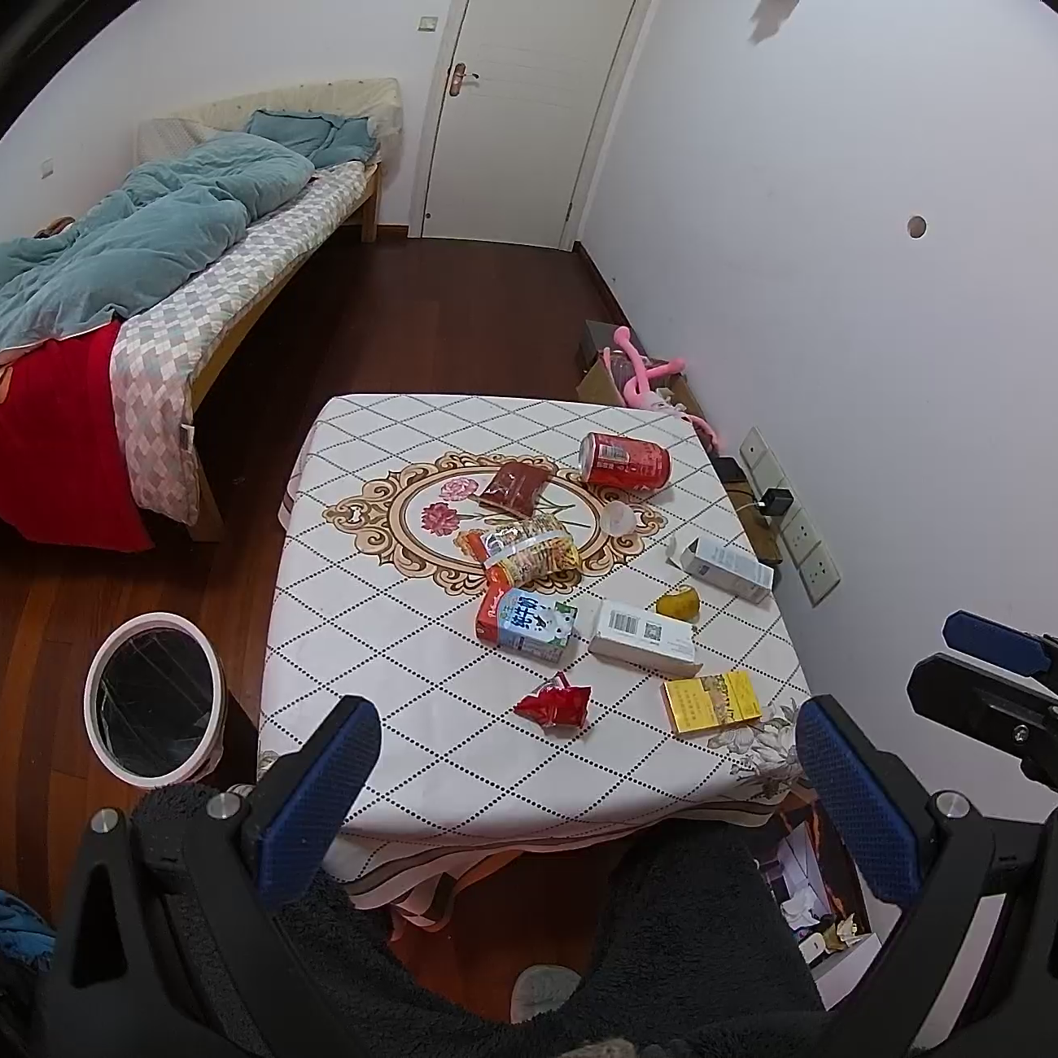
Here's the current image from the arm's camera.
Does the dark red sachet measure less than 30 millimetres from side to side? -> no
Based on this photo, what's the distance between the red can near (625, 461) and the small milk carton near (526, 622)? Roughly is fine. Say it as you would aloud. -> two hundred fifty-two millimetres
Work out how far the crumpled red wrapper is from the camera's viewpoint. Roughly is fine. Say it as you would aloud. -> four hundred fifteen millimetres
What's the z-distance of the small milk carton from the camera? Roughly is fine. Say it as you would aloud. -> four hundred fifty-four millimetres
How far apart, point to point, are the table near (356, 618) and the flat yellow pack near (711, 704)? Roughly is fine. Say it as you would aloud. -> three hundred sixty-one millimetres
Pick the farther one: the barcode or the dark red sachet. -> the dark red sachet
